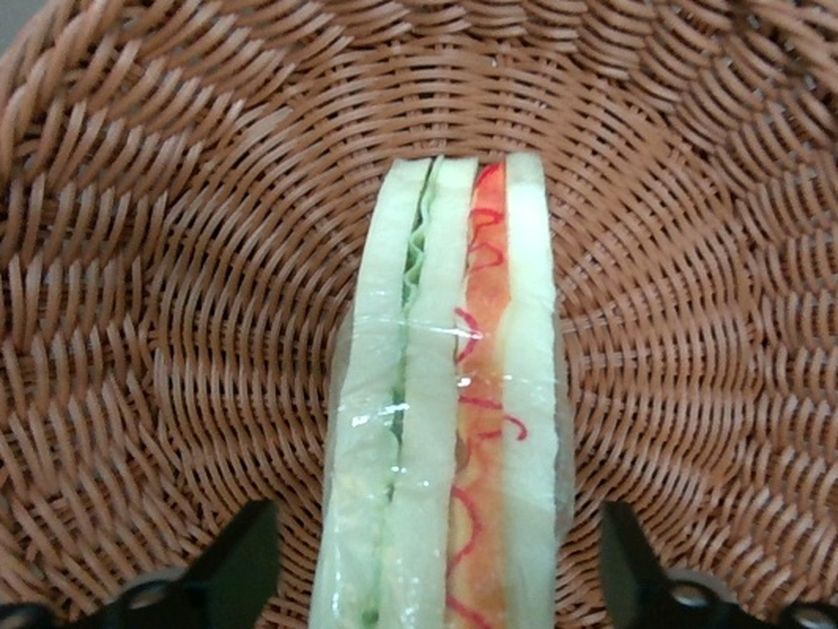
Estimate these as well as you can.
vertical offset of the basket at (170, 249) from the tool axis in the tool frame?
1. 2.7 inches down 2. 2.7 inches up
2
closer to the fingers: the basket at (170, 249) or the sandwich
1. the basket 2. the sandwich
2
